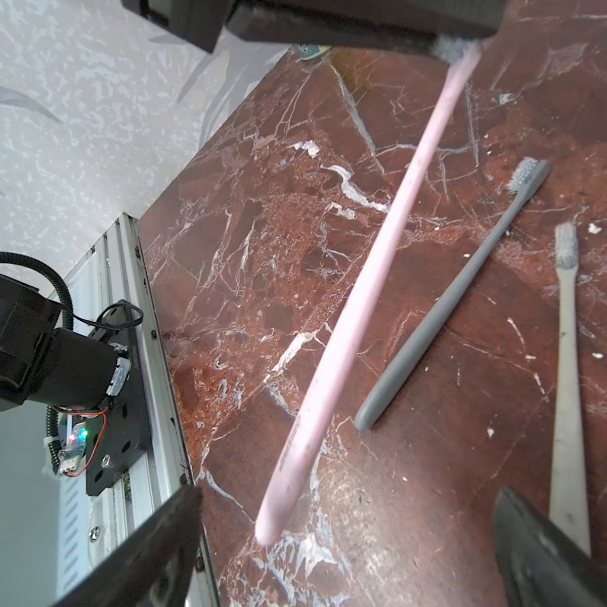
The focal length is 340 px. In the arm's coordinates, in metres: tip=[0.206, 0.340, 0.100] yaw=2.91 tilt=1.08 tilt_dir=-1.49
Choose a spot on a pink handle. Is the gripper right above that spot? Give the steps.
Pink handle: at (320, 390)
Spot straight below the gripper: (440, 511)
Error right in the picture ≈ -0.006 m
Error up in the picture ≈ 0.028 m
Picture right, in the arm's axes = (cos(yaw), sin(yaw)) = (cos(2.91), sin(2.91)) = (-0.973, 0.230)
Picture up, in the arm's axes = (-sin(yaw), cos(yaw)) = (-0.230, -0.973)
Move = error right × picture right + error up × picture up = -0.006 × (-0.973, 0.230) + 0.028 × (-0.230, -0.973) = (-0.001, -0.029) m
Goal = tip + move = (0.206, 0.340) + (-0.001, -0.029) = (0.205, 0.311) m
Distance to move = √((-0.001)² + (-0.029)²) = 0.029 m
Lined up (within 0.02 m)? 0.029 ≥ 0.02, so no
